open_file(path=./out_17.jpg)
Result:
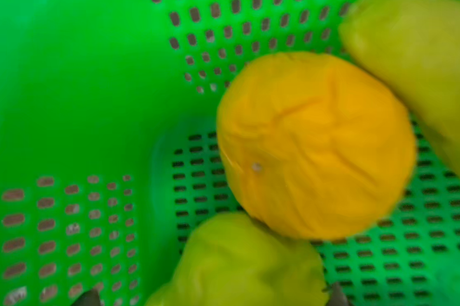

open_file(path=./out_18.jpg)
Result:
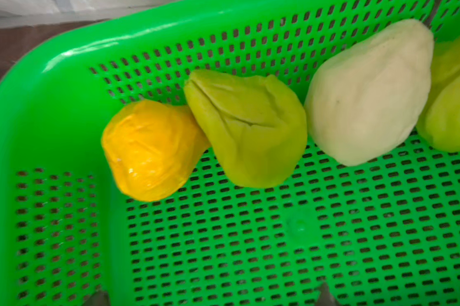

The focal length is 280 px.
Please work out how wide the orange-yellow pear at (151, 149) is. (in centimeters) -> 6.5
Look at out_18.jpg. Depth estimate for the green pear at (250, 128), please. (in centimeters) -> 17.3
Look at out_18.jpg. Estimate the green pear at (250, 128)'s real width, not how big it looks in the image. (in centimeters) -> 6.2
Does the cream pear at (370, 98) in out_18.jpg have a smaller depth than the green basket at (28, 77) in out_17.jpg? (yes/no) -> No.
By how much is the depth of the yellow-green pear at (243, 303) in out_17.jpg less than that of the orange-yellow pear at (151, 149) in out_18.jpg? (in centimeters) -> 8.8
